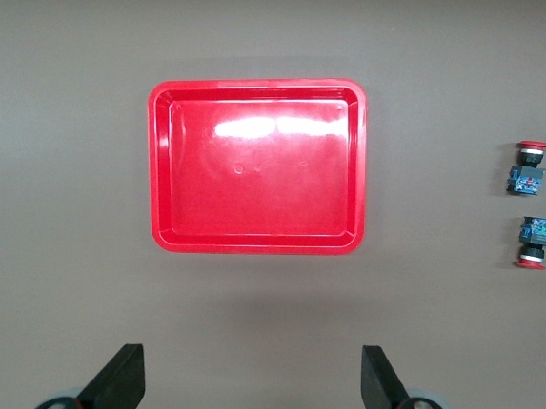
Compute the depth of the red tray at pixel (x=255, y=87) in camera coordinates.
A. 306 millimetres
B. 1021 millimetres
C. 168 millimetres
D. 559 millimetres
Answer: D. 559 millimetres
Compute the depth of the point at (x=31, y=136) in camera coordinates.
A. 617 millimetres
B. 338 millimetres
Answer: A. 617 millimetres
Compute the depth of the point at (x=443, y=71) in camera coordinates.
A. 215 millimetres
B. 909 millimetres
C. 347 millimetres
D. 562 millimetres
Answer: D. 562 millimetres
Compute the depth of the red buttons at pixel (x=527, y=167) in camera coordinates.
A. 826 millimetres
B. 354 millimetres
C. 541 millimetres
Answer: C. 541 millimetres
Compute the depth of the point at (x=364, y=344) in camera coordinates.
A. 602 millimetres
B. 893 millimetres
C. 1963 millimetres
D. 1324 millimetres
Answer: A. 602 millimetres
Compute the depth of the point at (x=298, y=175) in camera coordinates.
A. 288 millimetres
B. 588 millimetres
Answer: B. 588 millimetres
